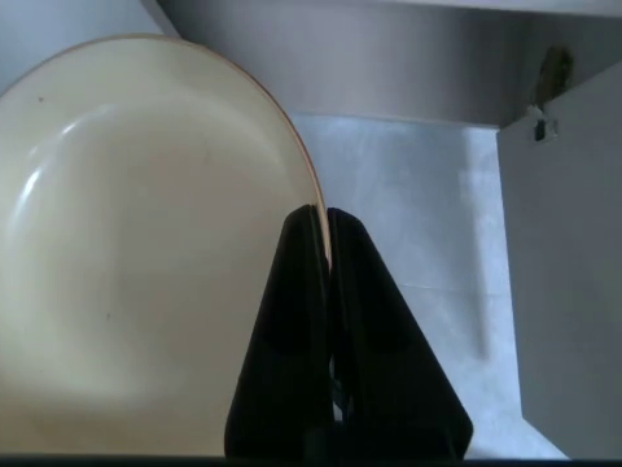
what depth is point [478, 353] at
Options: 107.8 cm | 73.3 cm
73.3 cm
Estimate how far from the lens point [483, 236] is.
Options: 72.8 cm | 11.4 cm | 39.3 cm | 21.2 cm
72.8 cm
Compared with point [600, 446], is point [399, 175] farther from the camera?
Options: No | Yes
Yes
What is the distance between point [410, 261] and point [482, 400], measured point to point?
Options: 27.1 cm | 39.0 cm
27.1 cm
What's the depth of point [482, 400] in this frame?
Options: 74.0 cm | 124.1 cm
74.0 cm
